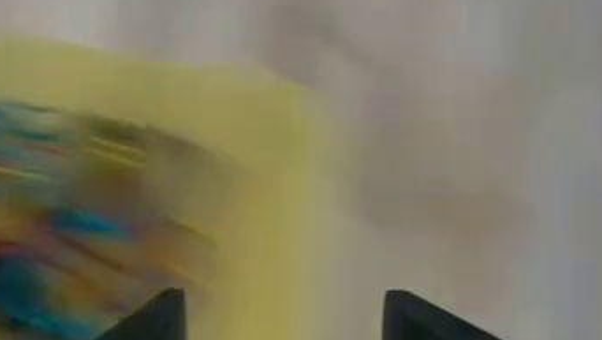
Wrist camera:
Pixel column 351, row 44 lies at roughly 33 cm from the camera.
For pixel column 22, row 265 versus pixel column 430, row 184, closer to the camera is pixel column 22, row 265.
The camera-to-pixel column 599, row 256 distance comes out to 32 cm.
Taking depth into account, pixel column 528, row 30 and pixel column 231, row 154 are 20 cm apart.
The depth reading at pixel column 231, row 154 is 29 cm.
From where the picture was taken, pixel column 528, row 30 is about 37 cm away.
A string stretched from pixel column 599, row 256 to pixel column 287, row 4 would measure 22 cm.
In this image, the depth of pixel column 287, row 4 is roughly 33 cm.
